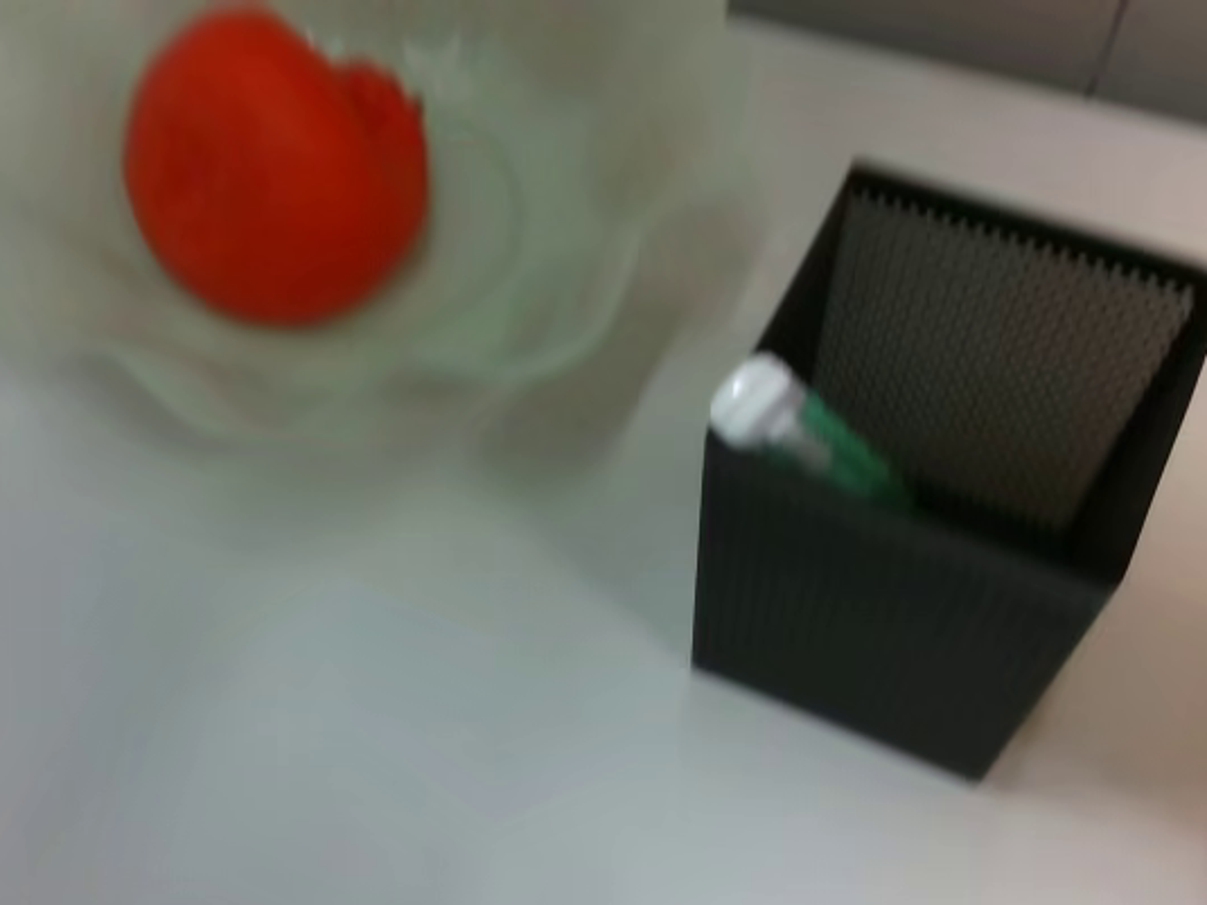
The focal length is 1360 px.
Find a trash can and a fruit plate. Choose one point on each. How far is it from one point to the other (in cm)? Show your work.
Trash can: at (1018, 355), depth ≈ 28.6 cm
Fruit plate: at (576, 113), depth ≈ 41.2 cm
Offset in the image plane ≈ 12.4 cm
Depth offset = 41.2 - 28.6 = 12.6 cm
Distance = √(offset in the image plane² + depth offset²) = √(12.4² + 12.6²) = 17.7 cm
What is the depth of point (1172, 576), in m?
0.334
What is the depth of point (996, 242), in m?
0.264
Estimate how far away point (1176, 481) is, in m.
0.346
